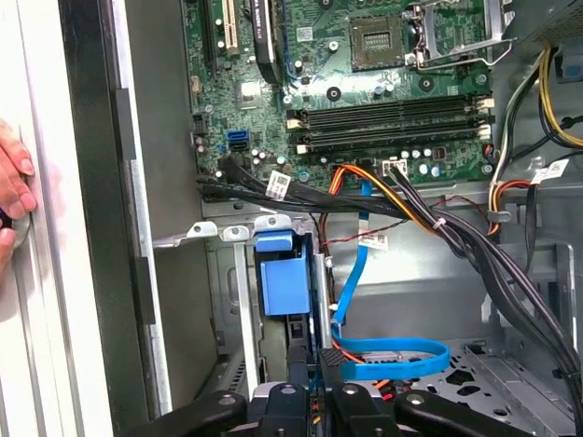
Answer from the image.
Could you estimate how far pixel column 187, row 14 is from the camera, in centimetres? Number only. 31.4
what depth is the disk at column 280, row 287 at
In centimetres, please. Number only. 17.6
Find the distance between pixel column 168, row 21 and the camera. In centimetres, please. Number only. 27.7
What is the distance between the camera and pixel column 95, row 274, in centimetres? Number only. 16.4
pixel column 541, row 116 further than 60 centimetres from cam No
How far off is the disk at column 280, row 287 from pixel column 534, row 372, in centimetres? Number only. 22.5
